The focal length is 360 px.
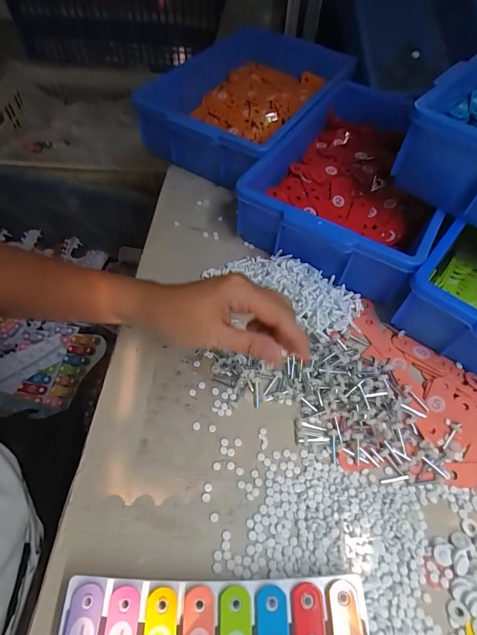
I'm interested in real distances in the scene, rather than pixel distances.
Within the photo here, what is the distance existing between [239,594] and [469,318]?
0.33 meters

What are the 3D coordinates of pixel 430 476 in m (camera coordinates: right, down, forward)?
(0.193, 0.160, 0.361)

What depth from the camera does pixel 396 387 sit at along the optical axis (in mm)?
397

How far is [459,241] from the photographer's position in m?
0.54

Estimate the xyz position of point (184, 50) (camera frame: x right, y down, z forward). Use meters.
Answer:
(-0.163, -0.805, 1.085)

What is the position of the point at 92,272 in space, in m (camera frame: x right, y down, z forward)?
(-0.140, -0.043, 0.346)

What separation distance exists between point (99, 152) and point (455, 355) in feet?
3.74

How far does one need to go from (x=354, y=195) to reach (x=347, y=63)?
0.34 m

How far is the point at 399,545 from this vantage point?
327 mm

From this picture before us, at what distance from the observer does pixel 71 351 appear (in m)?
0.91

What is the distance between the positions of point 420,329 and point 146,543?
1.207ft

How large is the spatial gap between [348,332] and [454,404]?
13.7 centimetres

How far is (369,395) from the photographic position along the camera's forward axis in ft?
1.28

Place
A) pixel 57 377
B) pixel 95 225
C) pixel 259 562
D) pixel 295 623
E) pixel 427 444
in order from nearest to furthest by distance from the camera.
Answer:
pixel 295 623 → pixel 259 562 → pixel 427 444 → pixel 57 377 → pixel 95 225

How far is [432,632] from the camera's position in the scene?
0.974 ft

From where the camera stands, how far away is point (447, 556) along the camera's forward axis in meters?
0.32

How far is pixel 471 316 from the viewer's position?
0.36 m

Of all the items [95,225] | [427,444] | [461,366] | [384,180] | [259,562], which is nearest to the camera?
[259,562]

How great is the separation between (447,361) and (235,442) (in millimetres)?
265

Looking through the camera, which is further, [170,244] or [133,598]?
[170,244]

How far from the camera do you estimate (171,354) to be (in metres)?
0.42

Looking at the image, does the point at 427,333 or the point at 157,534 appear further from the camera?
the point at 427,333
